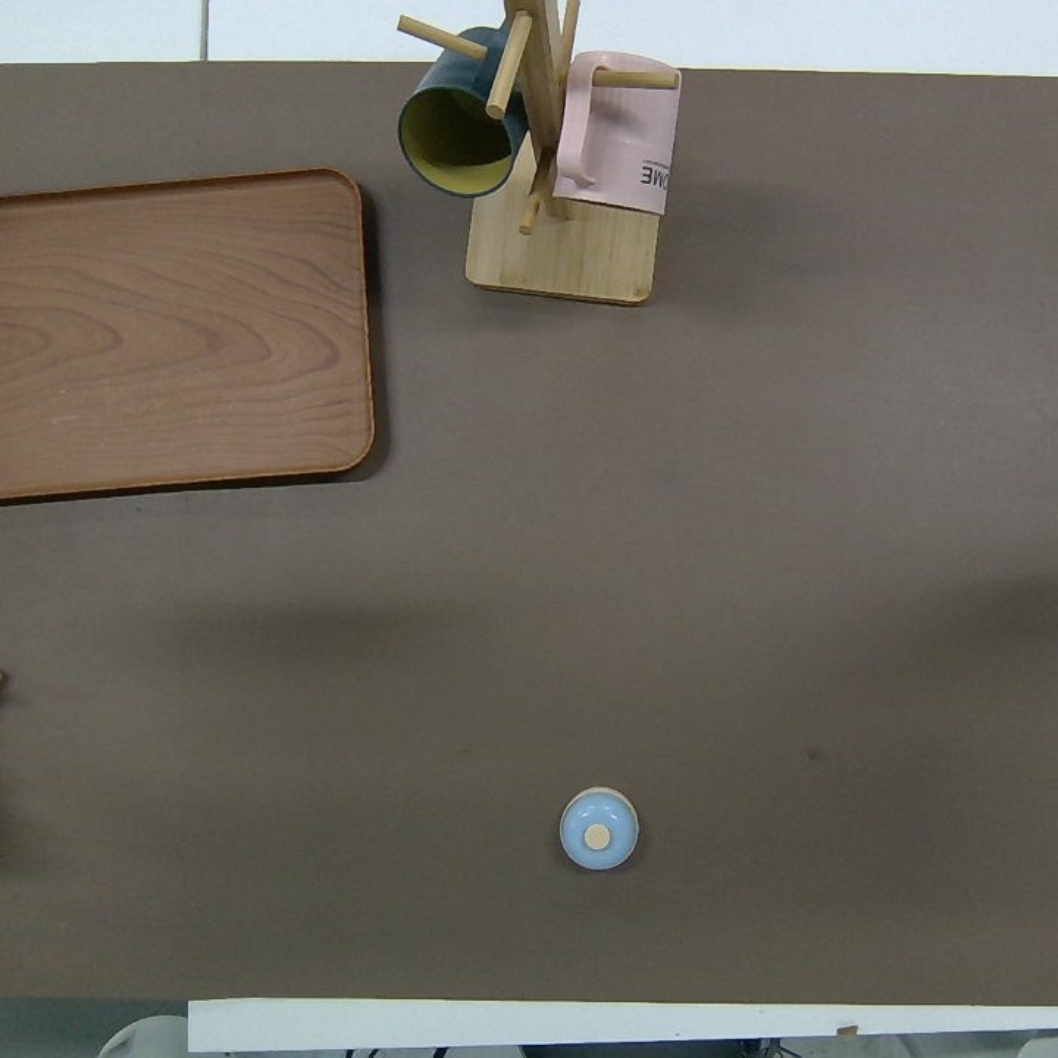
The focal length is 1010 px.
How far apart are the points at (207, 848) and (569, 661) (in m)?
0.329
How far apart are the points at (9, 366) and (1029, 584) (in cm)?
88.4
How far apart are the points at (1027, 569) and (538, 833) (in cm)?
46.6
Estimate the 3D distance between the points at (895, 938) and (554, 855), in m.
0.286
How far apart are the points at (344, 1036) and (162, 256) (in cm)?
67.1
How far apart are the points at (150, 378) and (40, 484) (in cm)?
12.6
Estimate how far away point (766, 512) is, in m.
0.855
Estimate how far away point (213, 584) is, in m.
0.841
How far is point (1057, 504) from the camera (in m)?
0.851
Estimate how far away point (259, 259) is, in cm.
86.6
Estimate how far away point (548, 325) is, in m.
0.873
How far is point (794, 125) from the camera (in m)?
0.883
